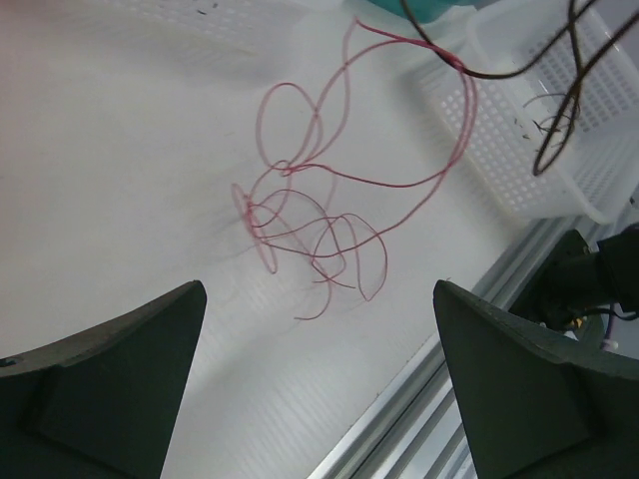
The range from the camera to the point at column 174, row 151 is 32.7 centimeters.
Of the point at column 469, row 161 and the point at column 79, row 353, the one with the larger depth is the point at column 469, row 161.
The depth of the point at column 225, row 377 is 29.1 centimeters.
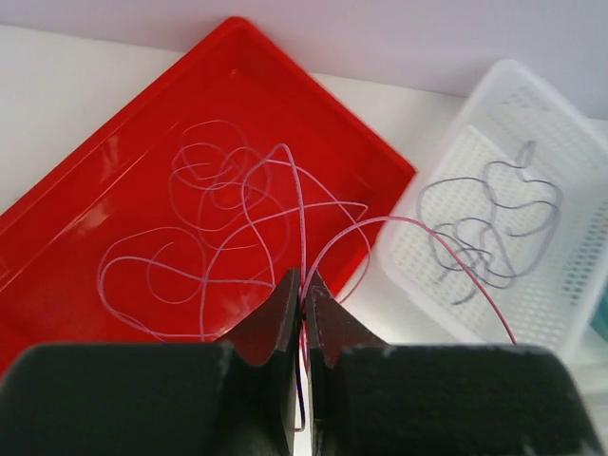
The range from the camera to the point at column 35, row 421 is 2.9 centimeters.
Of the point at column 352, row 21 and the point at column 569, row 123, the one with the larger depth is the point at column 569, row 123.
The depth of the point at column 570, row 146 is 51.2 centimeters.
